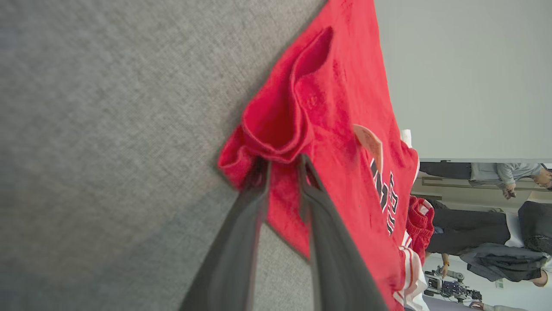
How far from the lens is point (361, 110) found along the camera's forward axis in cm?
17.2

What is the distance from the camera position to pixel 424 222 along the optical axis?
390 mm

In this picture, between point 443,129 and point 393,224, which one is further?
point 443,129

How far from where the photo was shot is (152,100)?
0.06 m

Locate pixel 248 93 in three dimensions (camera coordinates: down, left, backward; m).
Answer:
(-0.023, 0.011, -0.087)

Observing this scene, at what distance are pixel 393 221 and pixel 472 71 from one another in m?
0.57

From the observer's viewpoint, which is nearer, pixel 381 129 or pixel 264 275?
pixel 264 275

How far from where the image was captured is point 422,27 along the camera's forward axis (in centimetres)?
54.1

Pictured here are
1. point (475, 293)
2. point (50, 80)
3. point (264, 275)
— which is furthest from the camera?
point (475, 293)

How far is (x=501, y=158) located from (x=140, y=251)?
3.322 feet

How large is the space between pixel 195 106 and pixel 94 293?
70mm

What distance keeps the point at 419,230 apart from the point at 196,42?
472 mm

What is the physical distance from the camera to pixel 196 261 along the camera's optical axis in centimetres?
8.5

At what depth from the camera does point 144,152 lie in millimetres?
64

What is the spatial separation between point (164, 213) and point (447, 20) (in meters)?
0.73

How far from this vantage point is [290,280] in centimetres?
13.0

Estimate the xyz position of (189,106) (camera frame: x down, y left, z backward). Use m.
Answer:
(-0.015, 0.029, -0.071)

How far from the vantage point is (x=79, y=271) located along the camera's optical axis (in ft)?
0.20

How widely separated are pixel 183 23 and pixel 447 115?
2.789 ft

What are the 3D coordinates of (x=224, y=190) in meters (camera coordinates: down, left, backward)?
(0.017, 0.021, -0.086)

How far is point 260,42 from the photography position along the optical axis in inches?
3.48

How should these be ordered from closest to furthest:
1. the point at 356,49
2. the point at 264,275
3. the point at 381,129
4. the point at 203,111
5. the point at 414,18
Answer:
the point at 203,111 → the point at 264,275 → the point at 356,49 → the point at 381,129 → the point at 414,18

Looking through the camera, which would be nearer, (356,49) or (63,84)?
(63,84)
